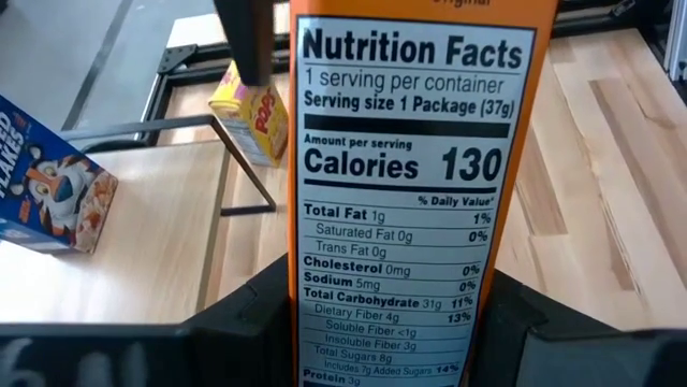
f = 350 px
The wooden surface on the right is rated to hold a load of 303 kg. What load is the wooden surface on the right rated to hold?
It is rated to hold 303 kg.
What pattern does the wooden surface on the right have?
It has a pattern of lighter and darker wood strips joined together.
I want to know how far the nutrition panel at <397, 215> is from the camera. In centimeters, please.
6.2
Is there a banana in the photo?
No, there is no banana in the photo.
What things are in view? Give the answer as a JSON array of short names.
["orange box with a nutrition label", "blue cereal box", "yellow box", "wooden surfaces", "dark metal frame", "black gripper"]
